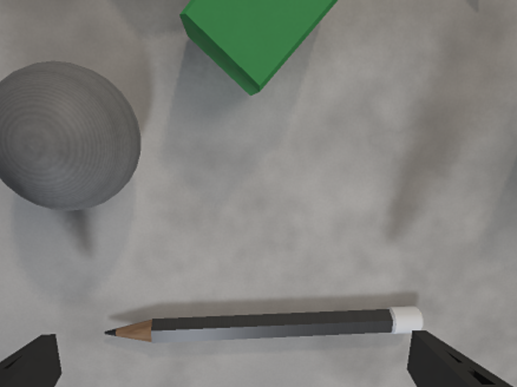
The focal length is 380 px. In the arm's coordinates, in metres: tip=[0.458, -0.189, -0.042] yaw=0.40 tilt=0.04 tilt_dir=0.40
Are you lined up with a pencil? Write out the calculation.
Pencil: at (274, 326)
Going straight down, the gripper lands at: (230, 294)
Gap right in the image ≈ 0.015 m
Gap up in the image ≈ -0.008 m
Image right, in the arm's axes = (cos(yaw), sin(yaw)) = (cos(0.40), sin(0.40)) = (0.921, 0.389)
Image up, in the arm's axes = (-sin(yaw), cos(yaw)) = (-0.389, 0.921)
Move = gap right × image right + gap up × image up = 0.015 × (0.921, 0.389) + (-0.008) × (-0.389, 0.921) = (0.017, -0.002) m
Target = tip + move = (0.458, -0.189) + (0.017, -0.002) = (0.475, -0.191) m
Distance to move = √(0.017² + (-0.002)²) = 0.017 m
Lined up (within 0.02 m)? 0.017 < 0.02, so yes
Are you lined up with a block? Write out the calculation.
Block: at (252, 34)
Going straight down, the gripper lands at: (230, 294)
Gap right in the image ≈ 0.005 m
Gap up in the image ≈ 0.083 m
Image right, in the arm's axes = (cos(yaw), sin(yaw)) = (cos(0.40), sin(0.40)) = (0.921, 0.389)
Image up, in the arm's axes = (-sin(yaw), cos(yaw)) = (-0.389, 0.921)
Move = gap right × image right + gap up × image up = 0.005 × (0.921, 0.389) + 0.083 × (-0.389, 0.921) = (-0.028, 0.078) m
Target = tip + move = (0.458, -0.189) + (-0.028, 0.078) = (0.430, -0.111) m
Distance to move = √((-0.028)² + 0.078²) = 0.083 m
Lined up (within 0.02 m)? 0.083 ≥ 0.02, so no
